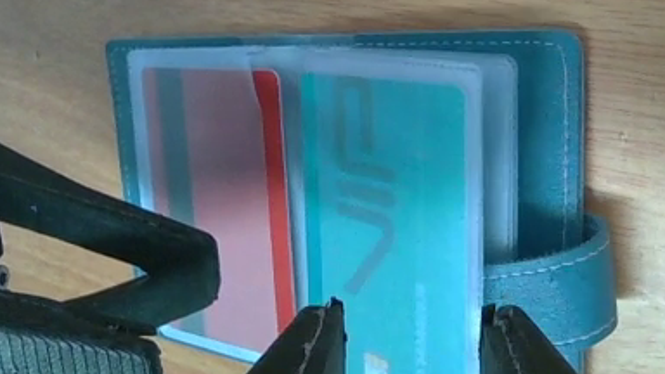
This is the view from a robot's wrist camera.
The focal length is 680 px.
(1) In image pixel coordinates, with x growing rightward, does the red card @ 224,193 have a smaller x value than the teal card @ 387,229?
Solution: Yes.
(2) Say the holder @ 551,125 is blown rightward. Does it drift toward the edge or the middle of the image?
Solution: The edge.
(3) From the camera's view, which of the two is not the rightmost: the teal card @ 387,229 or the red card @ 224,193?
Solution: The red card.
